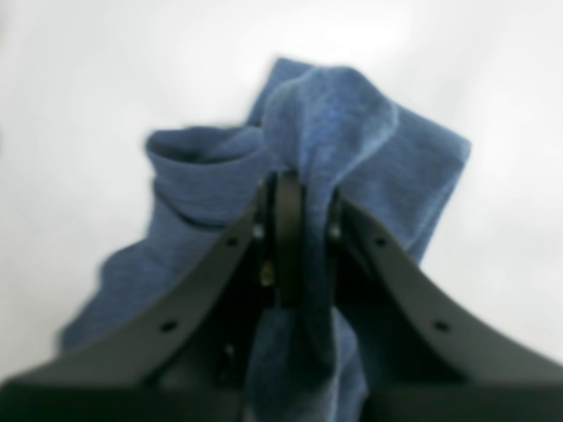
What's the 3D distance point (541, 152) to point (30, 29)? No need to be exact.

Approximately 15 in

What's the 3D distance point (211, 177) to point (558, 214)? No need to be exact.

Approximately 8 in

What's the 3D distance point (214, 148) to point (4, 363)? No need to be exact.

Approximately 8 in

Would you say point (211, 177) or point (472, 310) is farther from the camera?

Point (211, 177)

For this image, is point (30, 29) less than 20 in away from the camera? Answer yes or no.

Yes

At what distance from the camera does point (541, 152) appear? No need to be exact.

Approximately 7 in

What is the distance between the camera and point (558, 214)? No need to be exact.

Approximately 6 in

